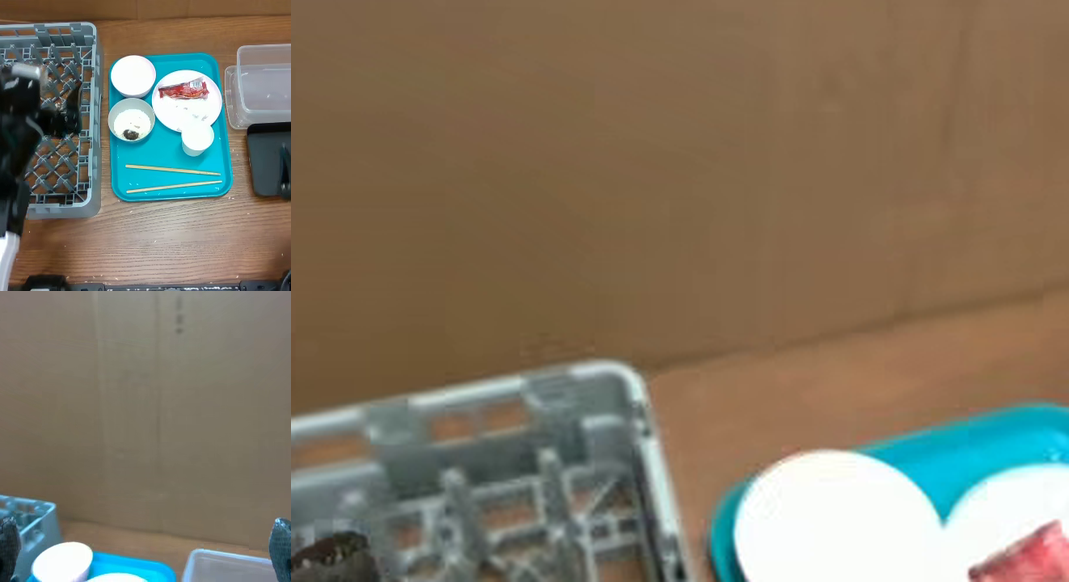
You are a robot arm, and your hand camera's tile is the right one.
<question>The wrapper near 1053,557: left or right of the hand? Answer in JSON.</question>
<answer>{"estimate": "right"}</answer>
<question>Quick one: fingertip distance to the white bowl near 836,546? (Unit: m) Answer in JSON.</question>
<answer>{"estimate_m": 0.368}</answer>
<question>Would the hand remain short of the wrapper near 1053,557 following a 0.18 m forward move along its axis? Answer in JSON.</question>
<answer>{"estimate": true}</answer>
